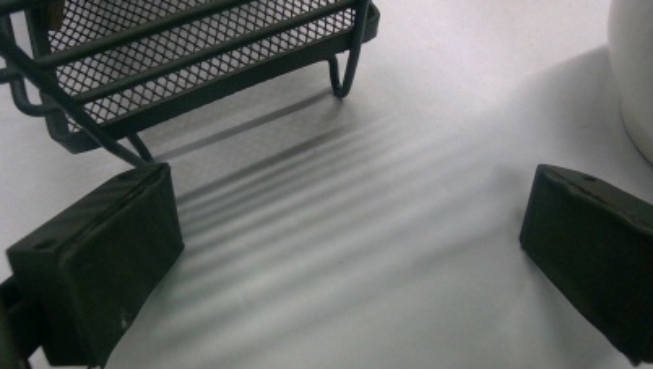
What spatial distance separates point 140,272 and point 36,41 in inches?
2.73

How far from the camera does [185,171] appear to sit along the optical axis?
4.23 inches

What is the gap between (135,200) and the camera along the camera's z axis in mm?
70

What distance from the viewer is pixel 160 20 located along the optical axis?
63mm

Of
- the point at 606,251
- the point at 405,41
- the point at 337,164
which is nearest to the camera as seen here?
the point at 606,251

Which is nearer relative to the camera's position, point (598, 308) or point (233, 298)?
point (598, 308)

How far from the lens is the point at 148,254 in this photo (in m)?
0.07

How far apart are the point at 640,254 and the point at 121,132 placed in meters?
0.10

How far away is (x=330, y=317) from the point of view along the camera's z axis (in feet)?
0.30

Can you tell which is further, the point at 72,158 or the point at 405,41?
the point at 405,41

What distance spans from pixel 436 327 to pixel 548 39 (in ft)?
0.37

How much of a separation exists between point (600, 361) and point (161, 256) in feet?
0.36

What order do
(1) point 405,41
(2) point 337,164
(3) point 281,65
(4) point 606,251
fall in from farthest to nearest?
(1) point 405,41
(2) point 337,164
(3) point 281,65
(4) point 606,251

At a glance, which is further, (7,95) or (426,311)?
(7,95)

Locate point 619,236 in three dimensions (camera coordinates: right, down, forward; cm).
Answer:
(5.3, 0.9, 6.3)

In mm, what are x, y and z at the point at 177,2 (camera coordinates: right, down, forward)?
(-56, -69, 132)

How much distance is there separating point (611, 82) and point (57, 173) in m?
0.19

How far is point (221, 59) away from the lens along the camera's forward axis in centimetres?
9.5

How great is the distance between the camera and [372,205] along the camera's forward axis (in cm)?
10.3

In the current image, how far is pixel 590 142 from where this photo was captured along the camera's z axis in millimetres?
113

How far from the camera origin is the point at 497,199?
0.10 meters

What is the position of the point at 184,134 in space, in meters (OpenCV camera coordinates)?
(-0.045, -0.016, 0.113)

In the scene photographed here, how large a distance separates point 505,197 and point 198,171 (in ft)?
0.30
